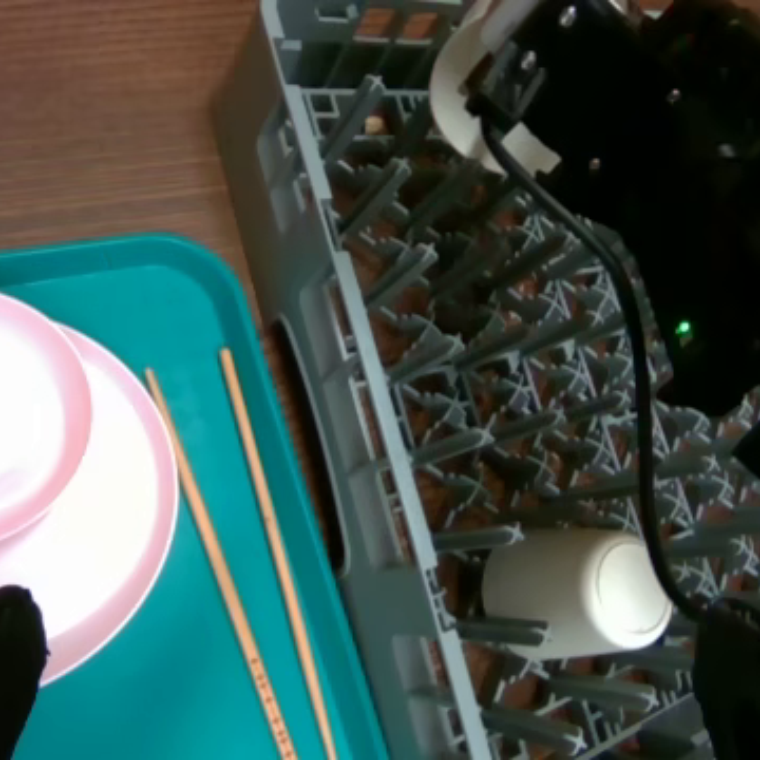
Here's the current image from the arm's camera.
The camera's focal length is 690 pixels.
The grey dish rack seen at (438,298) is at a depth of 47 centimetres.
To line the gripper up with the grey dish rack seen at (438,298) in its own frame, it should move 4 centimetres to the right and 8 centimetres down.
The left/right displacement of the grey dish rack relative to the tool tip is 4 centimetres to the right.
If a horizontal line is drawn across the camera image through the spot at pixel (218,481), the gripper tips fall below it.
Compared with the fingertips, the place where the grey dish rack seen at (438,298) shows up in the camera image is higher.
